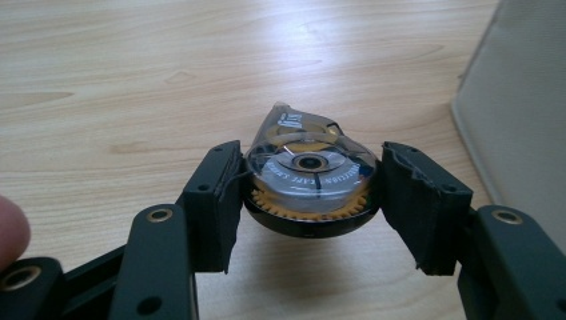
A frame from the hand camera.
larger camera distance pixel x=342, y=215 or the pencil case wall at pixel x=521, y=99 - The pencil case wall at pixel x=521, y=99
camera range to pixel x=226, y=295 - 12.7 cm
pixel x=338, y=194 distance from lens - 8.5 cm
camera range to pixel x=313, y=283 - 13.0 cm
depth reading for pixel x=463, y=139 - 17.3 cm
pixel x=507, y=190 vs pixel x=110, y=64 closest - Pixel x=507, y=190
